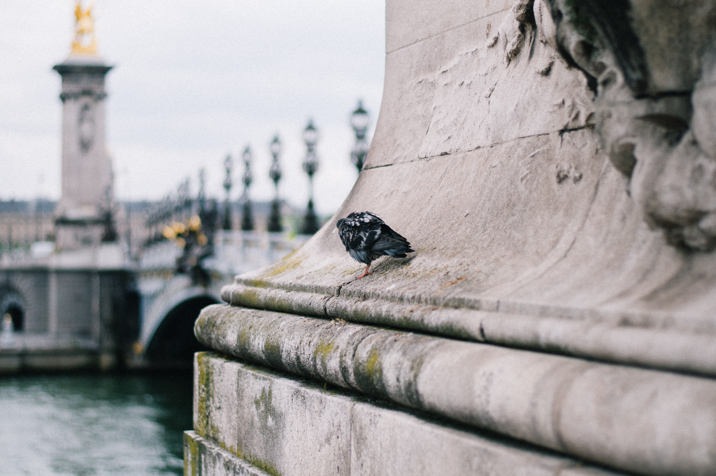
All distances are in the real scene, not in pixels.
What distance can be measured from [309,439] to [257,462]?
17.4 inches

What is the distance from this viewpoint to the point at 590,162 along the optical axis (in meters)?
2.25

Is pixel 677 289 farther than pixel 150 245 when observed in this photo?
No

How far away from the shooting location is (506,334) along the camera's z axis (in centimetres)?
196

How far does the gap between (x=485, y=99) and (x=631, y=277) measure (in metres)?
1.12

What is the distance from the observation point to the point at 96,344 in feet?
122

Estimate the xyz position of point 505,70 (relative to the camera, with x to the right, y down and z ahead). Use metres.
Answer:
(0.51, -0.57, 2.74)

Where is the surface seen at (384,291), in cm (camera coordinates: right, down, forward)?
(9, 17, 259)

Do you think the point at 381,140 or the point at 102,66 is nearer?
the point at 381,140

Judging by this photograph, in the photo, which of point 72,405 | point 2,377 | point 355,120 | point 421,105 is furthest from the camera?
point 2,377

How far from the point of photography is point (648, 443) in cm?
150

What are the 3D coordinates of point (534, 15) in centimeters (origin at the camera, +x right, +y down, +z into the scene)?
(56, -70, 252)

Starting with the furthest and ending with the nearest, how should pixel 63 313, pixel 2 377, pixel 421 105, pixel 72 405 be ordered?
1. pixel 63 313
2. pixel 2 377
3. pixel 72 405
4. pixel 421 105

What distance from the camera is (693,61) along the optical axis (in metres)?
1.74

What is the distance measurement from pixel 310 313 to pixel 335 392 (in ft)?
1.36

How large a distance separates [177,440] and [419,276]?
65.9ft

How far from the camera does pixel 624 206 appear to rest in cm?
205

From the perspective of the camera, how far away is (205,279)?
83.4ft

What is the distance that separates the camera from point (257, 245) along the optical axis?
64.4 feet

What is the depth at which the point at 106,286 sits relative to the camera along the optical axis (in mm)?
39094

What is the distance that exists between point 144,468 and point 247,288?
16.1m

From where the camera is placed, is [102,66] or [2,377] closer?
[2,377]

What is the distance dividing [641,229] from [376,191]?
1.58m
